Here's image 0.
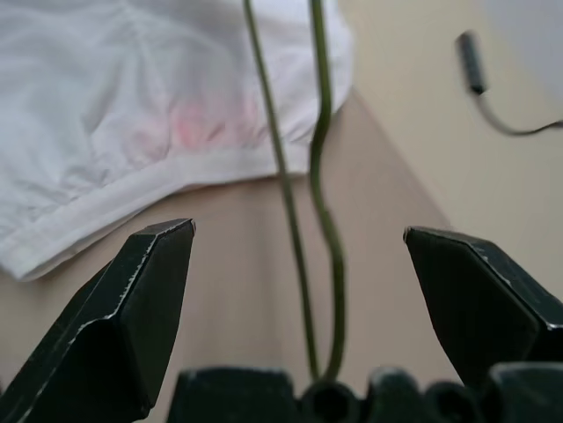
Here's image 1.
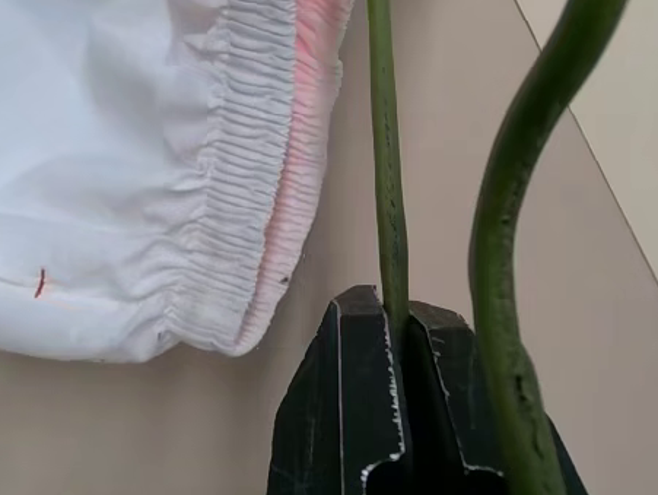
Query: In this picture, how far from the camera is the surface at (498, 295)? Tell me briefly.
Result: The surface at (498, 295) is at a depth of 2.4 inches.
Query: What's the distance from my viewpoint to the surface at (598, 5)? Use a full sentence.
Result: Along the camera's viewing axis, the surface at (598, 5) is 2.1 inches out.
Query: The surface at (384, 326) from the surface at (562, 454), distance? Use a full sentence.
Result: The estimated distance from the surface at (562, 454) to the surface at (384, 326) is 1.0 inches.
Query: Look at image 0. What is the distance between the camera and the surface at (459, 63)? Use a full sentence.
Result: The estimated depth of the surface at (459, 63) from the camera is 18.6 inches.
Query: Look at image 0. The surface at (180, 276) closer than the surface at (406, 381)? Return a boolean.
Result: false
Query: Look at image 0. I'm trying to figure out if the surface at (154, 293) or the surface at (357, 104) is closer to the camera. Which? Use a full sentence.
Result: Between the surface at (154, 293) and the surface at (357, 104), the one more in the foreground is the surface at (154, 293).
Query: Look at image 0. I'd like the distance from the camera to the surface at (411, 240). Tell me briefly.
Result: The surface at (411, 240) is at a depth of 3.9 inches.
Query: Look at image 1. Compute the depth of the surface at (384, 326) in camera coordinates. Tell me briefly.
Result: The depth at the surface at (384, 326) is 2.9 inches.
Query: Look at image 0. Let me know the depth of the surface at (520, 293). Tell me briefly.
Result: The depth of the surface at (520, 293) is 2.4 inches.
